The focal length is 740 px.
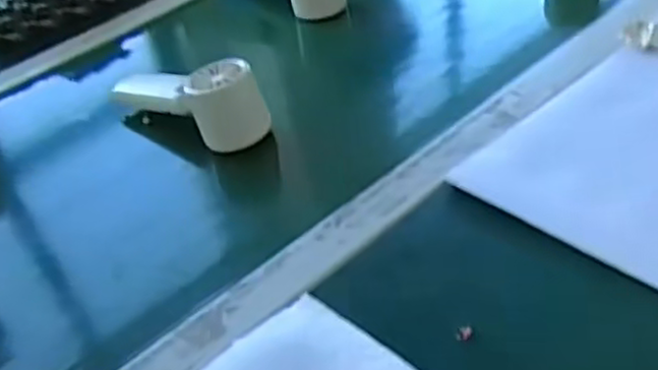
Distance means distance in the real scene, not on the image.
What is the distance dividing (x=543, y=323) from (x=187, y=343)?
0.676ft

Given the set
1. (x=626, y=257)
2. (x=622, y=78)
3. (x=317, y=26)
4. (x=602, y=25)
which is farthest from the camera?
(x=317, y=26)

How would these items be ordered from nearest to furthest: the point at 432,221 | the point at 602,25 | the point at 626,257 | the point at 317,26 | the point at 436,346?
the point at 436,346 → the point at 626,257 → the point at 432,221 → the point at 602,25 → the point at 317,26

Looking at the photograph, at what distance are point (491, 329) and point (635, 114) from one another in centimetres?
22.8

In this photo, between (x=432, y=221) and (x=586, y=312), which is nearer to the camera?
(x=586, y=312)

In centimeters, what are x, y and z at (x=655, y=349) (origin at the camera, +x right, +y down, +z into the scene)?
(17.3, 8.7, 38.2)

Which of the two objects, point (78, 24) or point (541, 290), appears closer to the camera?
point (541, 290)

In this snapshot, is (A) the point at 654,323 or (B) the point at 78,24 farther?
(B) the point at 78,24

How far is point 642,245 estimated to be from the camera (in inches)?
17.34

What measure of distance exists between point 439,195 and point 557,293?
111 mm

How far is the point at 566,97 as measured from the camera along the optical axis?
0.574m

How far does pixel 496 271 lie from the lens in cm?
44.7

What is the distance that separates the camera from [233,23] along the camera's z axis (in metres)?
1.021

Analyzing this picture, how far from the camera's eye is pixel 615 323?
0.402 m

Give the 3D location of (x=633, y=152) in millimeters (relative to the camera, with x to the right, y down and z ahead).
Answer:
(210, -22, 506)

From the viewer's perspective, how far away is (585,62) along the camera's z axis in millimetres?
607

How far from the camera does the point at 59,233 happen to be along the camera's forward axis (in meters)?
0.896

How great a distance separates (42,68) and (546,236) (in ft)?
1.971

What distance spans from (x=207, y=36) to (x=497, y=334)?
710mm

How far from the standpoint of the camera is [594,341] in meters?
0.391

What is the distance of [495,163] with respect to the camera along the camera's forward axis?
513 millimetres

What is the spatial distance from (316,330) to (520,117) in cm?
25.8

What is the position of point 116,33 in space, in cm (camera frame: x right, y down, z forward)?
(-24.3, -17.4, 87.6)
